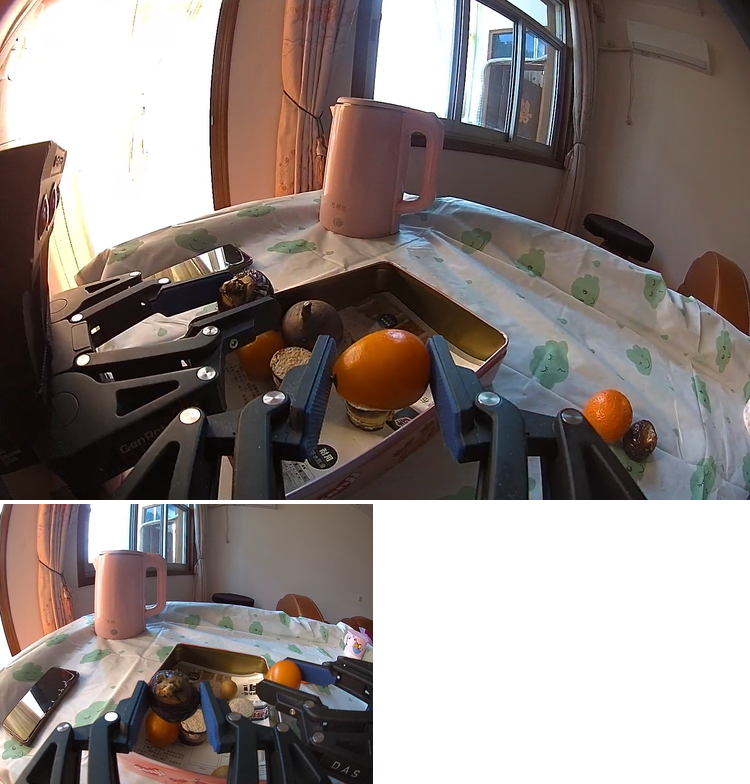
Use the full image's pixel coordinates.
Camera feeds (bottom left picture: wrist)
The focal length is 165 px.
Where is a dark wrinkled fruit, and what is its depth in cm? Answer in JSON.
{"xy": [173, 697], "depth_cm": 10.5}
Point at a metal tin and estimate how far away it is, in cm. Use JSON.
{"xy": [218, 654], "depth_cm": 26.1}
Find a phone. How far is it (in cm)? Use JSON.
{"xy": [42, 701], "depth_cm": 17.4}
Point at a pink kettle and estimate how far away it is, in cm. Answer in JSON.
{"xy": [126, 596], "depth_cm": 36.6}
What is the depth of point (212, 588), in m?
2.54
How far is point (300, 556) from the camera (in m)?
1.64
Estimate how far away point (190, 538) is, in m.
2.05
